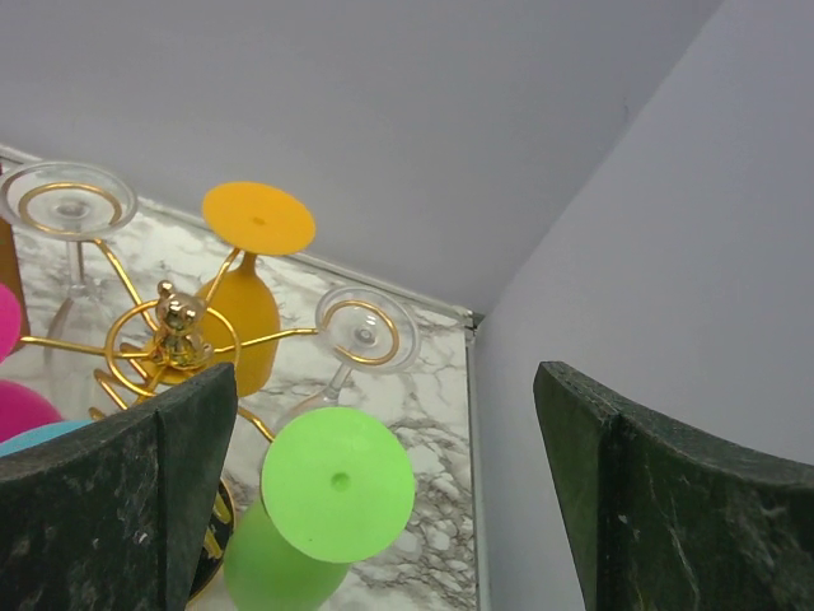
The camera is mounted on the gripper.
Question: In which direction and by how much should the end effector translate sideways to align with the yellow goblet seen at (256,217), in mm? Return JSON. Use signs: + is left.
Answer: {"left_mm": 95}

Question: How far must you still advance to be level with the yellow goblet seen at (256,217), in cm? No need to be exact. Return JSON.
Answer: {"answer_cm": 19}

